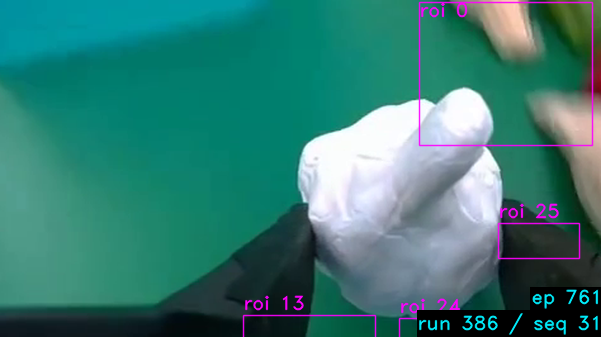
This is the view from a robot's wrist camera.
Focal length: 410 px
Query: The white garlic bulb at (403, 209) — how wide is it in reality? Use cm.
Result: 4.4
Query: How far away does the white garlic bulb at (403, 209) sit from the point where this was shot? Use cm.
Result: 8.8
